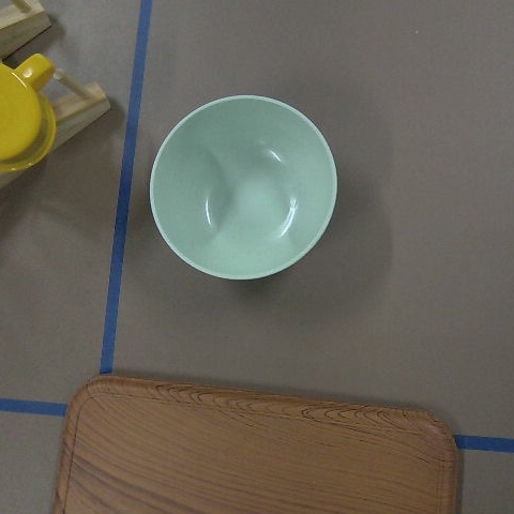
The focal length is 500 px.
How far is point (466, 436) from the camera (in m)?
0.37
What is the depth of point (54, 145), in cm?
42.1
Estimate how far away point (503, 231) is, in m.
0.39
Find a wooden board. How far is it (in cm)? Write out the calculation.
Pixel: (151, 447)
Endpoints: (63, 444), (454, 444)
Size in the image = 454 − 63 = 391 px
True size ≈ 29.9 cm
Distance = focal length × true size ÷ size in the image = 500 × 29.9 ÷ 391 = 38.2 cm
